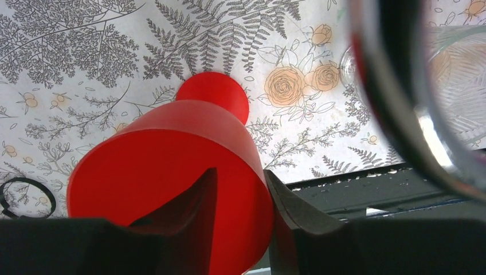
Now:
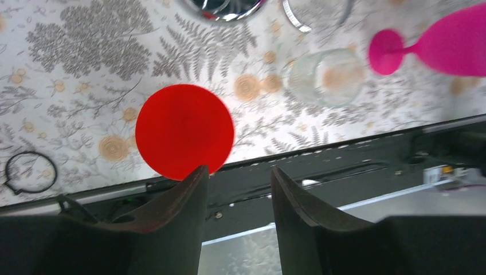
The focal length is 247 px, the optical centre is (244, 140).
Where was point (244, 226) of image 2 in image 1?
hidden
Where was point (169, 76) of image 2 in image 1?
[169, 77]
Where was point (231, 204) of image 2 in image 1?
hidden
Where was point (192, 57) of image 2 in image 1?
[198, 46]
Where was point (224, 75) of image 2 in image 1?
[249, 69]
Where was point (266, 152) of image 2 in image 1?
[313, 174]
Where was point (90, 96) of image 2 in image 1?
[71, 111]
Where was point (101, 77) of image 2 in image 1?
[79, 85]
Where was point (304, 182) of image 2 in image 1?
[367, 211]
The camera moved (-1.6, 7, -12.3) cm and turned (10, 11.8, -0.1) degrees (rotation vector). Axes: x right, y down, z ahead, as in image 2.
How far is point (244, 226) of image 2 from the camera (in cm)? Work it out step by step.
Same point in image 1: hidden, so can't triangulate
Depth ~ 42.7 cm
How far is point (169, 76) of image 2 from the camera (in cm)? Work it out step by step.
Same point in image 1: (169, 77)
Lens distortion: small
Without the rotation = (169, 77) rotated by (-10, -11.8, 0.1) degrees = (112, 118)
Shift in x = 112 - 169 = -57 px
Pixels from centre = 112 - 244 = -132 px
Depth = (focal length * move right - pixels from centre * move ahead) / shift = (247 * (-1.6) - (-132) * (-12.3)) / (-57) = (-395.2 - 1623.6) / (-57) = -2018.8 / (-57) = 35.4 cm
